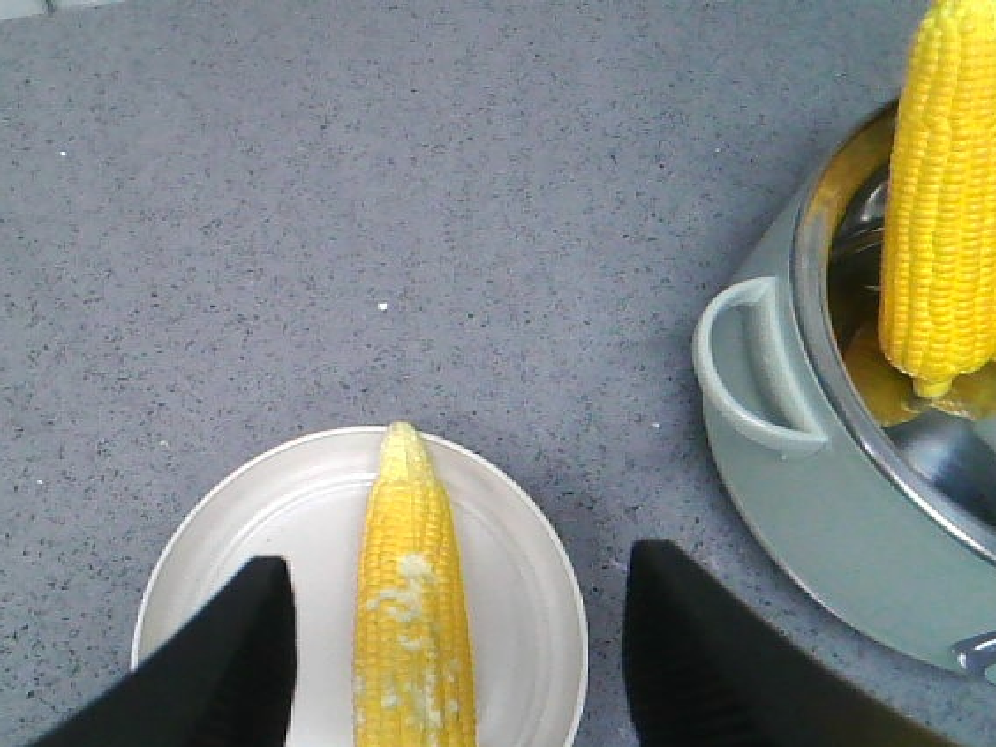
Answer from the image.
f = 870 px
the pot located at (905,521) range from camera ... 0.31 metres
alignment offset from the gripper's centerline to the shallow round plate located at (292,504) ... 0.08 metres left, then 0.13 metres down
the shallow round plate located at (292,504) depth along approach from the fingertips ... 0.27 metres
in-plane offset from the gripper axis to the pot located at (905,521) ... 0.16 metres right, then 0.08 metres down
